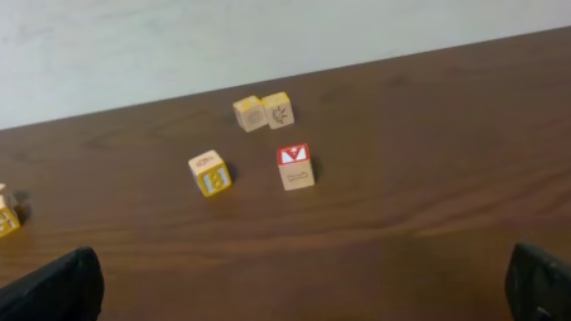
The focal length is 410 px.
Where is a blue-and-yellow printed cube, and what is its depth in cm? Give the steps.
Pixel: (207, 166)
Endpoints: (201, 154), (220, 191)
Apparent span = √((220 − 201)² + (191 − 154)²) = 42 px
Actual span ≈ 4.1 cm
Depth = focal length × actual span / apparent span = 410 × 4.1 / 42 = 40.0 cm
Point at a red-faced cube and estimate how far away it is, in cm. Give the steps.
Pixel: (292, 156)
Endpoints: (292, 145), (299, 188)
Apparent span = √((299 − 292)² + (188 − 145)²) = 44 px
Actual span ≈ 4.0 cm
Depth = focal length × actual span / apparent span = 410 × 4.0 / 44 = 37.3 cm
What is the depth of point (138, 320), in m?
0.296
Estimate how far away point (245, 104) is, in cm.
49.1
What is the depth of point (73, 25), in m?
0.579
